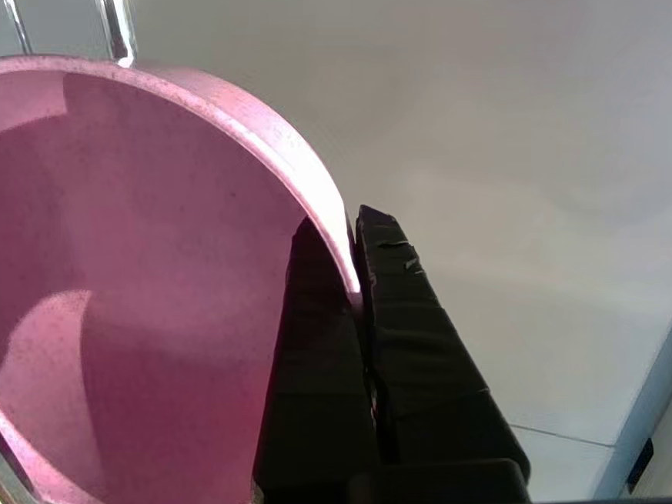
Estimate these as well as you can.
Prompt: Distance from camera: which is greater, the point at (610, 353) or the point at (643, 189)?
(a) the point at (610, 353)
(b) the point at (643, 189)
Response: a

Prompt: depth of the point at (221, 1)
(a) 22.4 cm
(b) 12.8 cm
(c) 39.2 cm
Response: a

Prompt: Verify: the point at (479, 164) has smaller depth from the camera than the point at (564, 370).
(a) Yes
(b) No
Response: a

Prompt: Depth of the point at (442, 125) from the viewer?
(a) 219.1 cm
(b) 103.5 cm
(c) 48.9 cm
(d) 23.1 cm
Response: d

